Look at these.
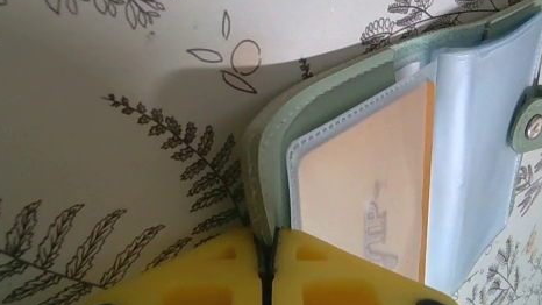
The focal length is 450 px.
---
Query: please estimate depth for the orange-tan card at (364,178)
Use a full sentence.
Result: In camera coordinates, the orange-tan card at (364,178) has a depth of 108 millimeters.
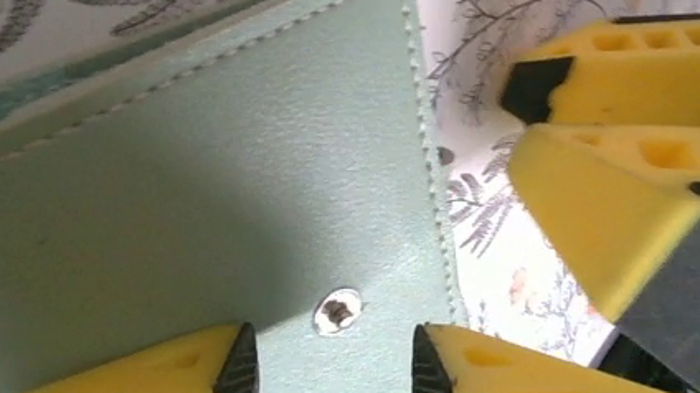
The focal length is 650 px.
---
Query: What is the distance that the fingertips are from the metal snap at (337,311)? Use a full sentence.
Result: From the end effector fingertips to the metal snap at (337,311) it is 12 millimeters.
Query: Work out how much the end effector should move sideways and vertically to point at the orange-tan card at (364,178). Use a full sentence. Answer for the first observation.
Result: Aiming the tool tip at the orange-tan card at (364,178) without moving forward requires 24 millimeters right and 5 millimeters up.
